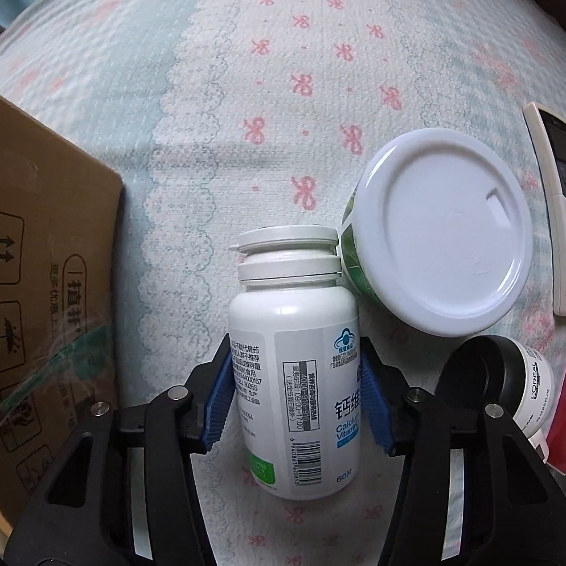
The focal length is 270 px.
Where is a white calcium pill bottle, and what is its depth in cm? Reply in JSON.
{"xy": [294, 357], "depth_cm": 8.2}
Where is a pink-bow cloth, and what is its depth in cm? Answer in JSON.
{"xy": [254, 89], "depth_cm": 11.8}
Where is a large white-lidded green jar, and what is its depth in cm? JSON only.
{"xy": [441, 232], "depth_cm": 7.4}
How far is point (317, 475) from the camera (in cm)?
8.2
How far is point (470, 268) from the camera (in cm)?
7.3
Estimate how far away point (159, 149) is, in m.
0.118
